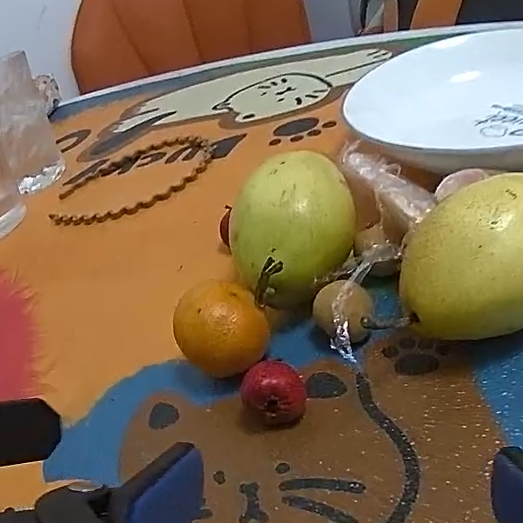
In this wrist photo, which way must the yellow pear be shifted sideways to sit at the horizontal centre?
left

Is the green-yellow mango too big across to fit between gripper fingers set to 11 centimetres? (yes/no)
no

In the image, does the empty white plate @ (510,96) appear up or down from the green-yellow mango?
up

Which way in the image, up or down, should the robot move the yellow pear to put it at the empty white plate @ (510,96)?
up

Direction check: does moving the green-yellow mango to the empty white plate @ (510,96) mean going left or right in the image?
right

